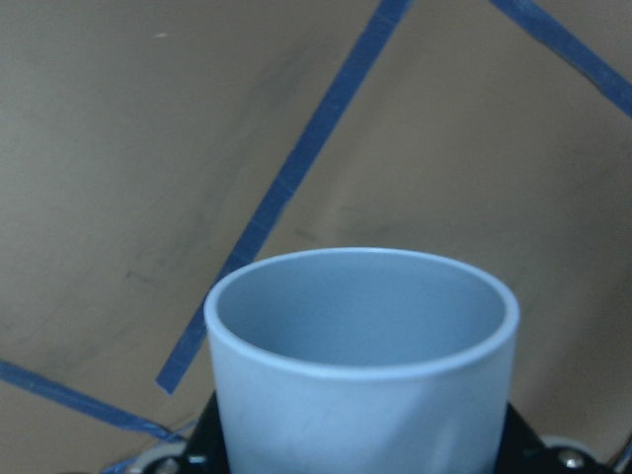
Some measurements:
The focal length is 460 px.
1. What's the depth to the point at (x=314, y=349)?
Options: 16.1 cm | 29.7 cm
16.1 cm
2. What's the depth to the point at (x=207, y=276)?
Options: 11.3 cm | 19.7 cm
19.7 cm
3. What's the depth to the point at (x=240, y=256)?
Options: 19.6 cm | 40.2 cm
19.6 cm
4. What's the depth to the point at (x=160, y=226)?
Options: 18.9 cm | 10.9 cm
18.9 cm
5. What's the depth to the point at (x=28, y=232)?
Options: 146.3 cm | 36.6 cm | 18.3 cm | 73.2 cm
18.3 cm
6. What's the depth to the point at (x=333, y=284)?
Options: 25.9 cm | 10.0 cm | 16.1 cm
16.1 cm
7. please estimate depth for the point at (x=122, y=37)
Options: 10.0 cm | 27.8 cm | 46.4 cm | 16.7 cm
16.7 cm
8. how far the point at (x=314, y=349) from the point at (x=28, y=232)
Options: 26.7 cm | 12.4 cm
12.4 cm
